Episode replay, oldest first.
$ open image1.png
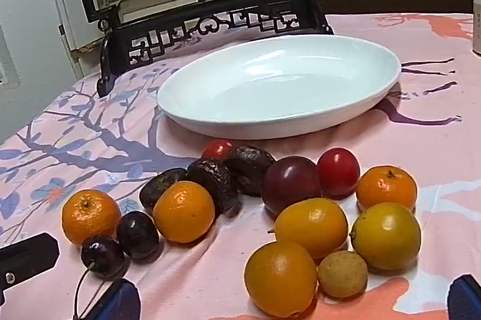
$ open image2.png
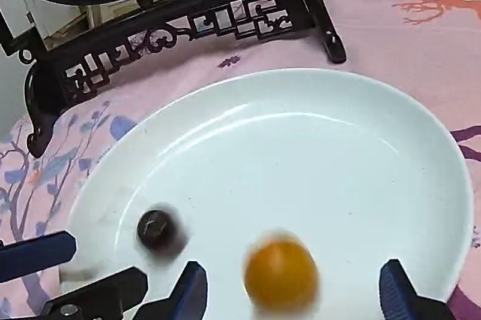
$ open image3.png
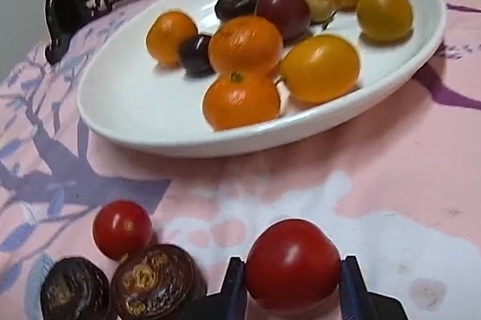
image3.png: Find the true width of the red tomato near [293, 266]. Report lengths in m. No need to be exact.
0.03
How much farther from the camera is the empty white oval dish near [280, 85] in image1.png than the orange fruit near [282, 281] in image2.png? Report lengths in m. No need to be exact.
0.25
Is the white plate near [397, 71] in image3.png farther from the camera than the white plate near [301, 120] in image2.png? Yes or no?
no
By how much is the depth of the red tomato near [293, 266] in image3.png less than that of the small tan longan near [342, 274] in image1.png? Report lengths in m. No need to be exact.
0.06
